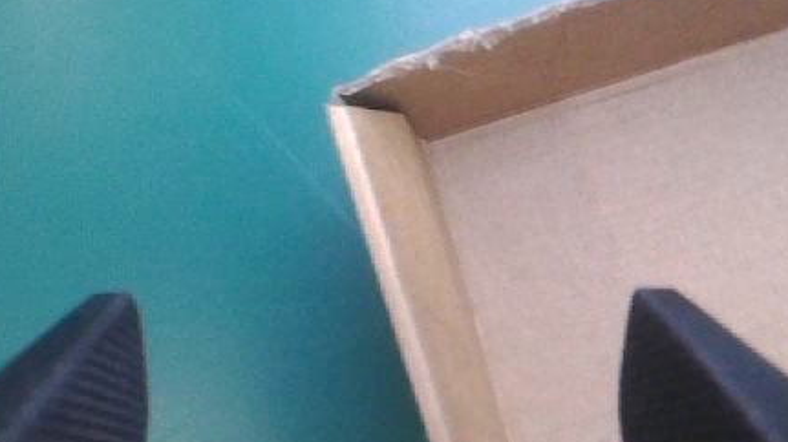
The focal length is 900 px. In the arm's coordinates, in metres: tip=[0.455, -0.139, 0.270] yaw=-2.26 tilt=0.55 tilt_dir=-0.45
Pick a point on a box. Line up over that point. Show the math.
Box: at (737, 134)
Spot straight below the gripper: (458, 309)
Offset right in the picture ≈ 0.087 m
Offset up in the picture ≈ 0.051 m
Picture right, in the arm's axes = (cos(yaw), sin(yaw)) = (cos(-2.26), sin(-2.26)) = (-0.636, -0.772)
Picture up, in the arm's axes = (-sin(yaw), cos(yaw)) = (0.772, -0.636)
Move = offset right * picture right + offset up * picture up = 0.087 * (-0.636, -0.772) + 0.051 * (0.772, -0.636) = (-0.016, -0.100) m
Goal = tip + move = (0.455, -0.139) + (-0.016, -0.100) = (0.439, -0.239) m
Distance to move = sqrt((-0.016)^2 + (-0.100)^2) = 0.101 m
Lined up before the move (within 0.02 m)? 0.101 >= 0.02, so no
